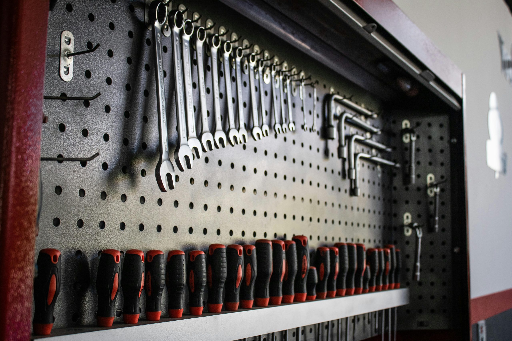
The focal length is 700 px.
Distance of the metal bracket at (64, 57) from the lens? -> 89.4 centimeters
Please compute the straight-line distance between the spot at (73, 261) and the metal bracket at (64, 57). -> 26.1 centimeters
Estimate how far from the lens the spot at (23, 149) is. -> 69.6 centimeters
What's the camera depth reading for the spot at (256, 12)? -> 114.3 centimeters
